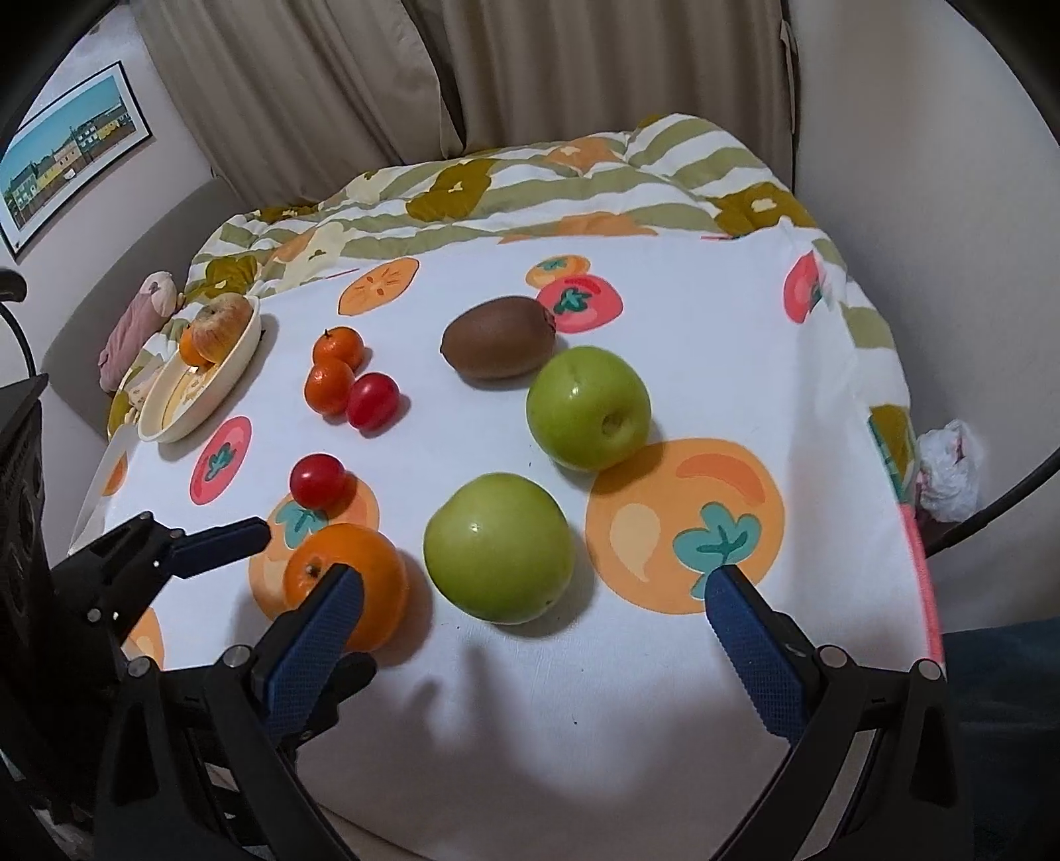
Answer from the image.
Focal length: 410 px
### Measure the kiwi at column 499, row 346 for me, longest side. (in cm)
6.6 centimeters.

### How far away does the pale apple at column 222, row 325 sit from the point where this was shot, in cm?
28.9 centimeters.

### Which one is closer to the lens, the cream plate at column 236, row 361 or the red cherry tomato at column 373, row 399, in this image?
The red cherry tomato.

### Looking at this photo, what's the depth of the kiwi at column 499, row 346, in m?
0.208 meters.

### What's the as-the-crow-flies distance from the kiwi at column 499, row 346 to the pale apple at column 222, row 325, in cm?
29.2 centimeters.

